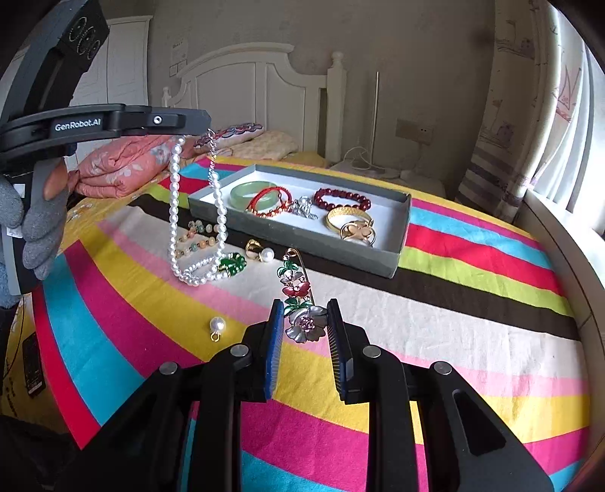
pixel 107,298 distance from lens (centimetres)	19
closest between pixel 386,332 and pixel 324,154	pixel 386,332
lens-to-pixel 354,178 distance (centimetres)	45
camera range to pixel 347,102 (centimetres)	96
viewer distance to pixel 181,226 (centimetres)	30
pixel 119,183 observed depth (centimetres)	80
